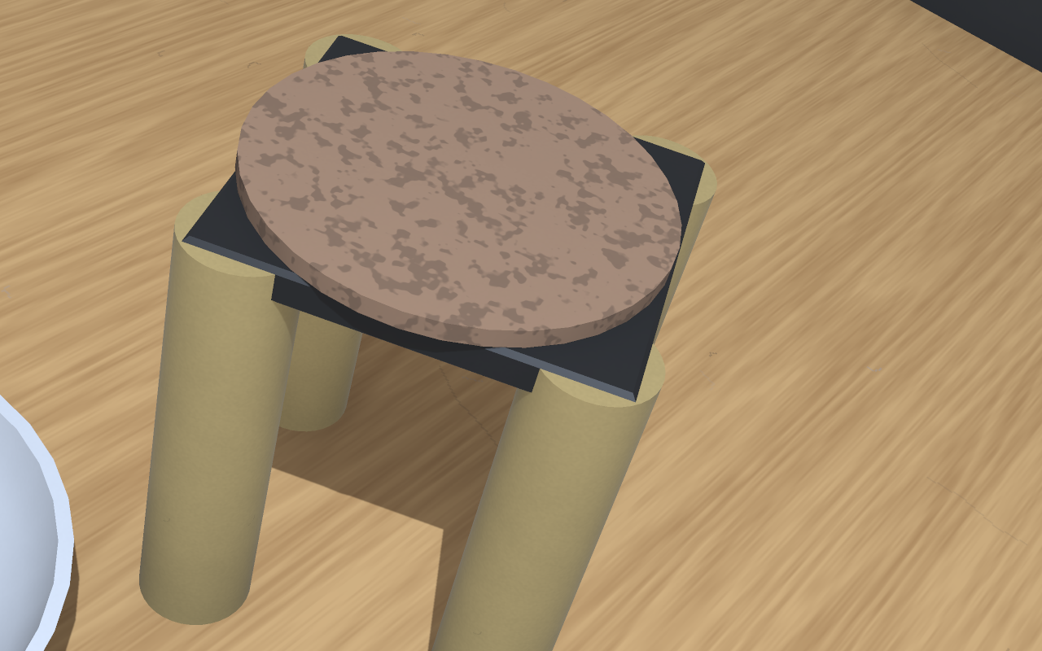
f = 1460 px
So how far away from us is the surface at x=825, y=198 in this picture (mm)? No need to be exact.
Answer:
506
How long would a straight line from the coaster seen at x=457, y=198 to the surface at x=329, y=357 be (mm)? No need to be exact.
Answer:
90
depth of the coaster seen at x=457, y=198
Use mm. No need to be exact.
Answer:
276
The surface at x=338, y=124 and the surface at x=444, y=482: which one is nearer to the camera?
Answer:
surface at x=338, y=124
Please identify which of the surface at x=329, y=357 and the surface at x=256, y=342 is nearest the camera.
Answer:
surface at x=256, y=342
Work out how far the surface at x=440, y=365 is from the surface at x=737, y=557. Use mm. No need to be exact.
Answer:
94
